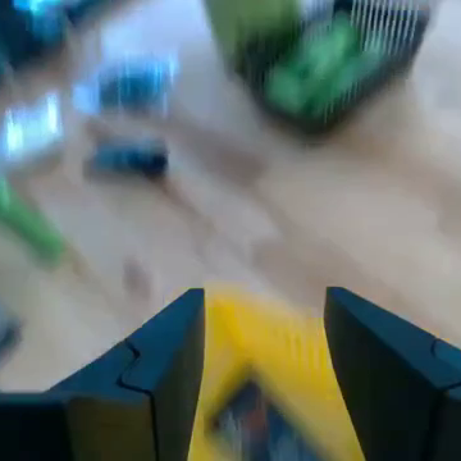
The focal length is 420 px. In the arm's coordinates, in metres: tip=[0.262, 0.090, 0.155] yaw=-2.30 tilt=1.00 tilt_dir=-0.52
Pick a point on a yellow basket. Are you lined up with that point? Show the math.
Yellow basket: at (265, 341)
Spot straight below the gripper: (334, 414)
Offset right in the image ≈ -0.033 m
Offset up in the image ≈ 0.040 m
Image right, in the arm's axes = (cos(yaw), sin(yaw)) = (cos(-2.30), sin(-2.30)) = (-0.666, -0.746)
Image up, in the arm's axes = (-sin(yaw), cos(yaw)) = (0.746, -0.666)
Move = offset right × image right + offset up × image up = -0.033 × (-0.666, -0.746) + 0.040 × (0.746, -0.666) = (0.052, -0.002) m
Goal = tip + move = (0.262, 0.090) + (0.052, -0.002) = (0.314, 0.088) m
Length of the move = √(0.052² + (-0.002)²) = 0.052 m
Lined up (within 0.02 m)? 0.052 ≥ 0.02, so no
